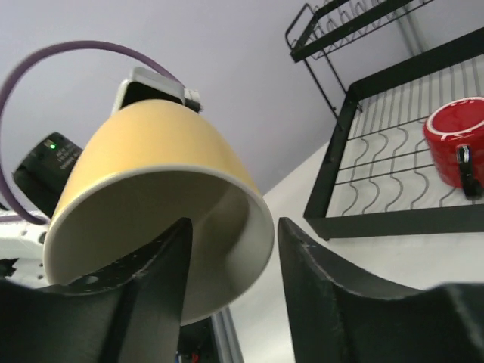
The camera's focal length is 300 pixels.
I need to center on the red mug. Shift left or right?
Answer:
right
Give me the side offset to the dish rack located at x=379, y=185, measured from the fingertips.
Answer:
22.9 centimeters to the right
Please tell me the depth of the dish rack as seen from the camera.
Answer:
48.2 centimeters
